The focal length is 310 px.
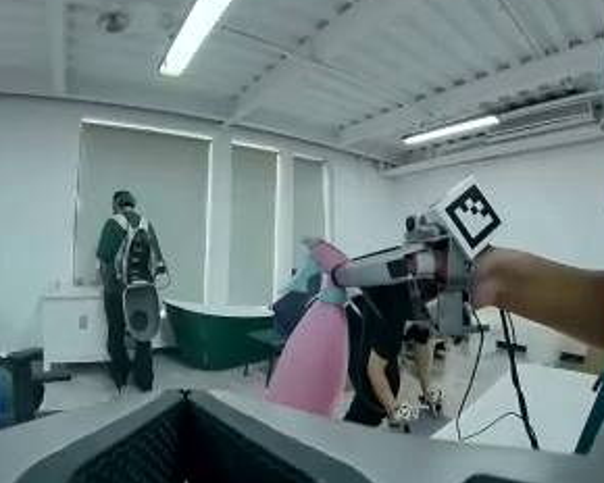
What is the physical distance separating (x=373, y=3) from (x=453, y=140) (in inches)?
141.44

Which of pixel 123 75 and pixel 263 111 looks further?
pixel 263 111

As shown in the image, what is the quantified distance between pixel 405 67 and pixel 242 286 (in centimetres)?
316.7

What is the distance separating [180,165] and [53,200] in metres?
1.570

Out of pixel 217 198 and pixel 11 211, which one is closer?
pixel 11 211

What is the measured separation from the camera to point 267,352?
349.1 cm

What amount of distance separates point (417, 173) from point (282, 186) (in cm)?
256.9

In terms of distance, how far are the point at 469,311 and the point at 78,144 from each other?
3.665m

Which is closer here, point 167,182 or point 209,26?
point 209,26

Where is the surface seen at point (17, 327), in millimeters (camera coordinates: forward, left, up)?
(2259, 2799, -942)

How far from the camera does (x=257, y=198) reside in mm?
4230

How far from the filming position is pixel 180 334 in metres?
3.098

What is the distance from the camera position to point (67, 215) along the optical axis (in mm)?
2654

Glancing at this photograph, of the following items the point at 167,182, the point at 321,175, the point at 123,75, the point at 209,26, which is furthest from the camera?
the point at 321,175

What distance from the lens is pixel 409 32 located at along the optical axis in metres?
2.507

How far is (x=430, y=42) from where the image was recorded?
2649 mm

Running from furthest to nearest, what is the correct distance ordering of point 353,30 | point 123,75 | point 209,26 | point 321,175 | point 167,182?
point 321,175 > point 167,182 > point 123,75 > point 353,30 > point 209,26

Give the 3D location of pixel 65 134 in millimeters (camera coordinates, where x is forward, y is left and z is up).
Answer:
(2615, 2462, 1200)

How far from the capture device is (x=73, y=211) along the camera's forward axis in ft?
8.858

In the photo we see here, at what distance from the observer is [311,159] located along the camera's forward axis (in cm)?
479.4

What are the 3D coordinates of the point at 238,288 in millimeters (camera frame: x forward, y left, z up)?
(4049, 809, -621)

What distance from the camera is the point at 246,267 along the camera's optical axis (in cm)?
412.8

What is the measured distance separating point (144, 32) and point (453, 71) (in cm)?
306.2
